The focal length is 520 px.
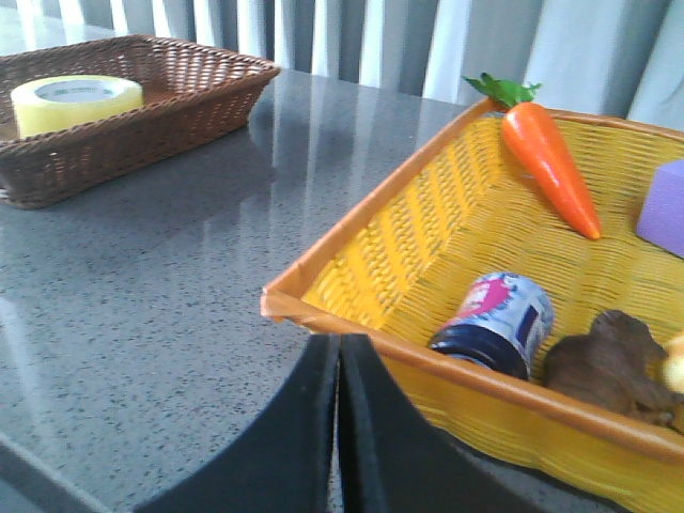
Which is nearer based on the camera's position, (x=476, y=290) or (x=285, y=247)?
(x=476, y=290)

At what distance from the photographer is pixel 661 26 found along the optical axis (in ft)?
1.964

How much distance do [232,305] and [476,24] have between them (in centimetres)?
52.7

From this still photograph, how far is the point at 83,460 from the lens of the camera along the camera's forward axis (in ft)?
0.798

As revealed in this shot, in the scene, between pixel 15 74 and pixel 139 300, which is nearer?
pixel 139 300

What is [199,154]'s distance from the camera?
1.791 feet

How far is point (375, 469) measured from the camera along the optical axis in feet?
0.213

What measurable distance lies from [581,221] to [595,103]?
30.0 cm

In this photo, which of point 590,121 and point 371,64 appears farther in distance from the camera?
point 371,64

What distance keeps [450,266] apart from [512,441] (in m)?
0.174

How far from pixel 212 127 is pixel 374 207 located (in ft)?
1.041

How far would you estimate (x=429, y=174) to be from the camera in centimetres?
37.9

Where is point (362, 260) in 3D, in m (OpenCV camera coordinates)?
(0.014, 0.009, 0.291)

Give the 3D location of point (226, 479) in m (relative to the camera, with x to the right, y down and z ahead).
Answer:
(-0.013, 0.027, 0.062)

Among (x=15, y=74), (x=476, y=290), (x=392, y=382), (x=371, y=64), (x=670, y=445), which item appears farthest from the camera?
(x=371, y=64)

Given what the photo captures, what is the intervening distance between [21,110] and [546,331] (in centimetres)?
47.1

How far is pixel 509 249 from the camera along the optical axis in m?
0.402

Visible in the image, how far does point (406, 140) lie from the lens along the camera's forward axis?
61.1 centimetres

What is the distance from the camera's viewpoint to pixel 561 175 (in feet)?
1.449

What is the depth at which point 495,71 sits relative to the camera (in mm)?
720

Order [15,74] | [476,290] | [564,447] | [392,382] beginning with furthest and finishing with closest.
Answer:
[15,74] → [476,290] → [564,447] → [392,382]

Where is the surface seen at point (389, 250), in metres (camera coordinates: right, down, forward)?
(0.031, 0.004, 0.320)

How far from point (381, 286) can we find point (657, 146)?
0.320 meters
